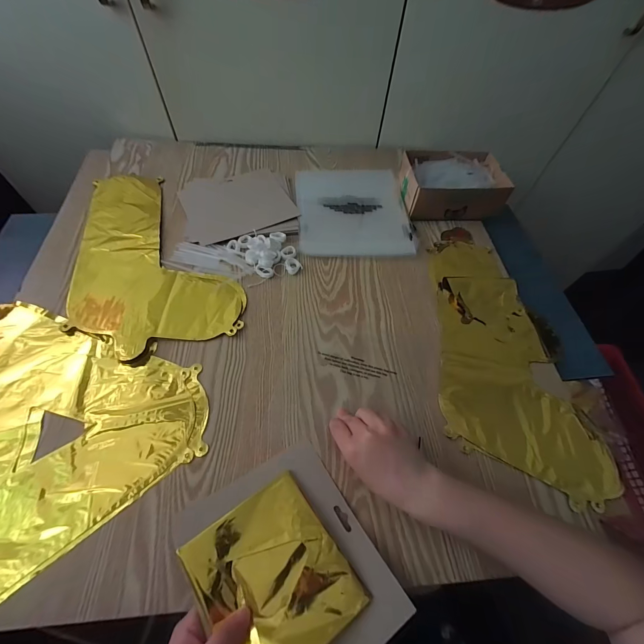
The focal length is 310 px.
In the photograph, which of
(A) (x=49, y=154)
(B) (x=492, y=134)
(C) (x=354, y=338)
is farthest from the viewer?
(A) (x=49, y=154)

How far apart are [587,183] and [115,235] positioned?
1.44 metres

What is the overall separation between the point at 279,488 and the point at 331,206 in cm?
49.7

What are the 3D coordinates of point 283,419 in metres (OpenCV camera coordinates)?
(-0.050, 0.126, 0.399)

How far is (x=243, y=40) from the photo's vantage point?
59.3cm

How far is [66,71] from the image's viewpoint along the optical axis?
118.3cm

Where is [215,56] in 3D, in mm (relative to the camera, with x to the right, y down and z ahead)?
(-207, -516, 601)

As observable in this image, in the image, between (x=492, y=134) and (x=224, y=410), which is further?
(x=492, y=134)

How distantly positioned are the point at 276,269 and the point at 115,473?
1.150 ft

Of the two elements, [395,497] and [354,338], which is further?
[354,338]

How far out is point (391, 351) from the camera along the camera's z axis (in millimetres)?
461

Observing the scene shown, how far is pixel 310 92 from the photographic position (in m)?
0.67

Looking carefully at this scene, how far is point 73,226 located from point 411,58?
3.105 feet

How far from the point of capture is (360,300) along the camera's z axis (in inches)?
19.92

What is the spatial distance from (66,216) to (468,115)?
1010 mm

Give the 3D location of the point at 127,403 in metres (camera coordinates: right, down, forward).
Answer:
(-0.248, 0.104, 0.396)

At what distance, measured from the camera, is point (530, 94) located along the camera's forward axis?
764 mm

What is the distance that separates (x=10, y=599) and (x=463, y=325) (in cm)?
61.6

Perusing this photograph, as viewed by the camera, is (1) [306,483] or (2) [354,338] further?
(2) [354,338]

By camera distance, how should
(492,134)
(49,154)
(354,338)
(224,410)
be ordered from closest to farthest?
1. (224,410)
2. (354,338)
3. (492,134)
4. (49,154)

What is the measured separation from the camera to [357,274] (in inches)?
21.00

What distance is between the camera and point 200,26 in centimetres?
56.3

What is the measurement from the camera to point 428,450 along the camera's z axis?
38.9 centimetres
